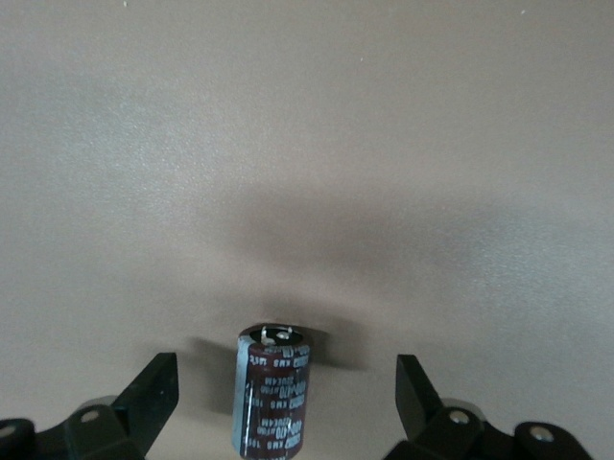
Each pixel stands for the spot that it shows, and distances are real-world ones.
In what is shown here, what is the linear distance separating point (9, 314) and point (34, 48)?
113 mm

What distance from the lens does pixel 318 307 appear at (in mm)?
163

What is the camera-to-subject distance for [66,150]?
0.154 m

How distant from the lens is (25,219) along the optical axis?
6.16 inches

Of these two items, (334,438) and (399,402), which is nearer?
(399,402)

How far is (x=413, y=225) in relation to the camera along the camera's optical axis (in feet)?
0.527

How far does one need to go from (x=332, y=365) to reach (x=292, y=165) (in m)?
0.090

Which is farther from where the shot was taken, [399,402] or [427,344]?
[427,344]

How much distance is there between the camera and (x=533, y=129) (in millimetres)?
158

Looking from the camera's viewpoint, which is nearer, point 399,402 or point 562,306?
point 399,402

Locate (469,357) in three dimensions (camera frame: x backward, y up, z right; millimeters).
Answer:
(-167, -56, 72)

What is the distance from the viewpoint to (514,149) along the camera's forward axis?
0.159m

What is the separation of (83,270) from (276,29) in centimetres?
13.1

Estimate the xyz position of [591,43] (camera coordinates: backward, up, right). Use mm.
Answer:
(-155, 80, 118)

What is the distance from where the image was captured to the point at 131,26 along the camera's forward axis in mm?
150

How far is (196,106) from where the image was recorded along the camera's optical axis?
154mm

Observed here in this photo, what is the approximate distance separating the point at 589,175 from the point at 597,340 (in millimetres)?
75

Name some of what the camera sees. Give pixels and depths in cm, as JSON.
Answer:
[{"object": "upright electrolytic capacitor", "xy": [273, 389], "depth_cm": 13.7}]
